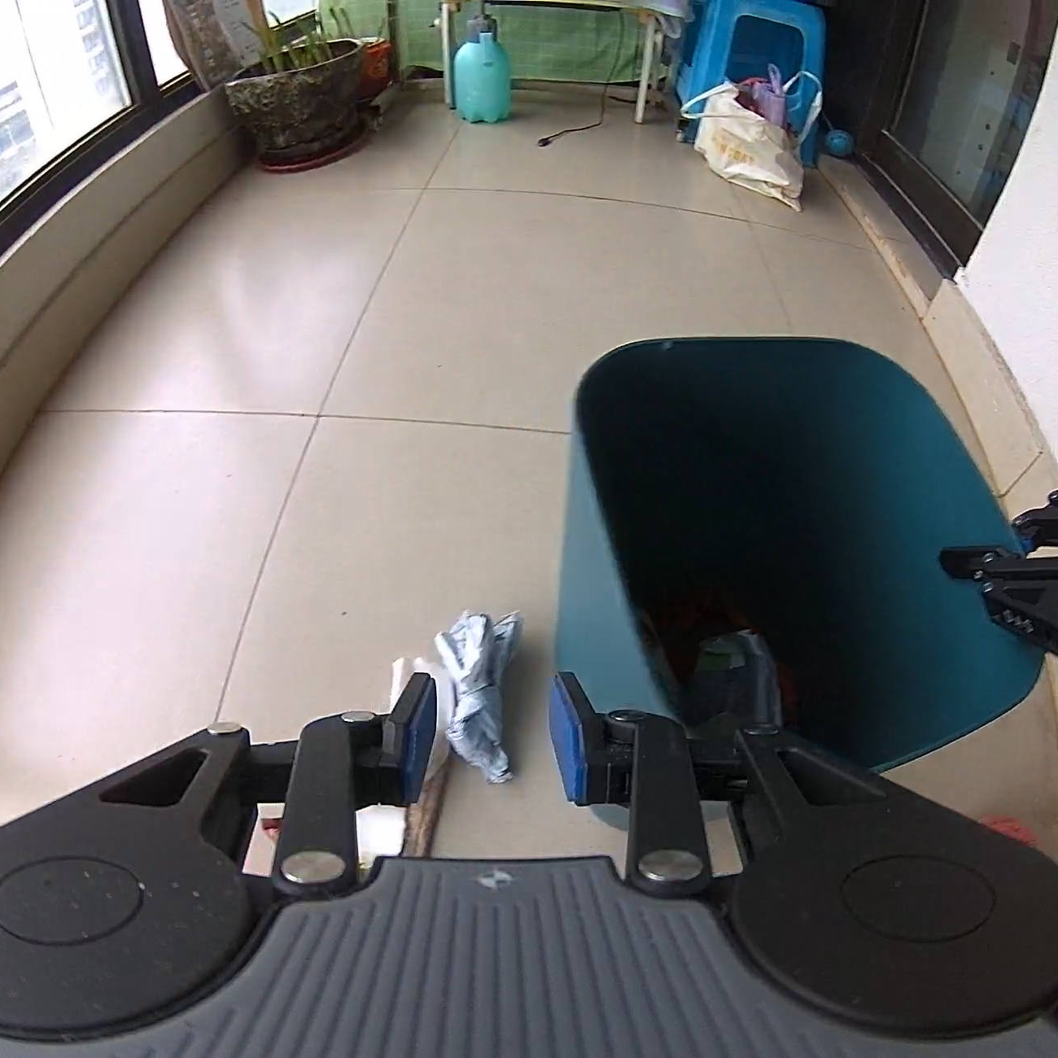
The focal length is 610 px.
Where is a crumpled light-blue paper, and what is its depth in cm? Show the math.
Position in the image: (477, 692)
Edge pixels: (477, 614), (477, 769)
Apparent size = 769 − 614 = 155 px
Actual size ≈ 11.9 cm
Depth = focal length × actual size ÷ apparent size = 610 × 11.9 ÷ 155 = 46.8 cm
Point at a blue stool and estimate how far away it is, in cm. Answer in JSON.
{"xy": [751, 59], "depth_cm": 94.0}
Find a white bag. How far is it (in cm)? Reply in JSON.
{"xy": [746, 148], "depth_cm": 91.8}
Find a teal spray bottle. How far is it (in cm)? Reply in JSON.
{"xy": [482, 72], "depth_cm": 103.0}
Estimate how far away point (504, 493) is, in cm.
58.9
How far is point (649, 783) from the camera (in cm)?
7.7
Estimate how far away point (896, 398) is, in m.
0.29
